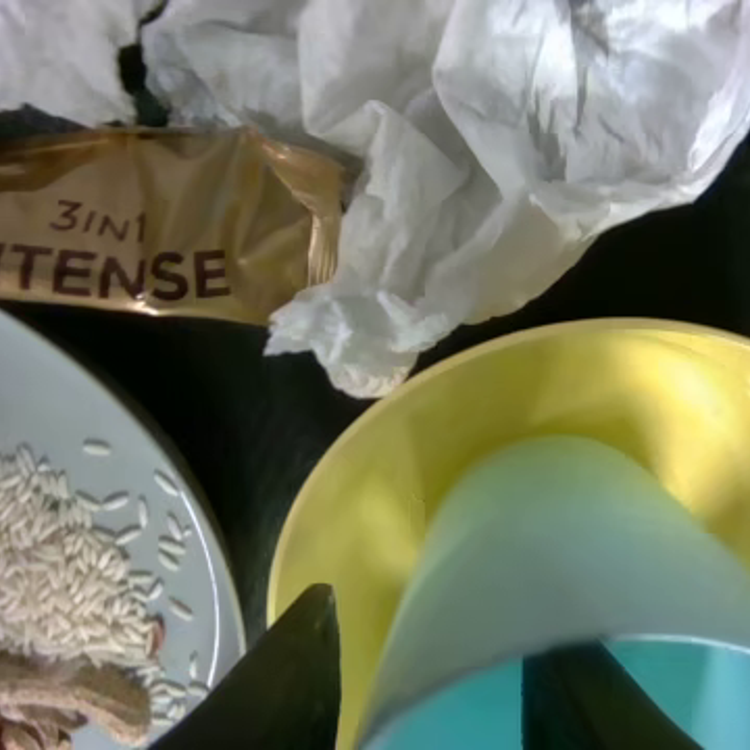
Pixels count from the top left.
Q: For someone standing in front of the camera and facing it, is the gold-brown wrapper to their right or left?
A: right
Q: After spinning the image a full circle, would the gold-brown wrapper lie left or right of centre?
A: left
Q: Assuming x increases rightward, does the yellow-green bowl at (634, 417) have a smaller x-coordinate than the image's centre pixel?
A: no
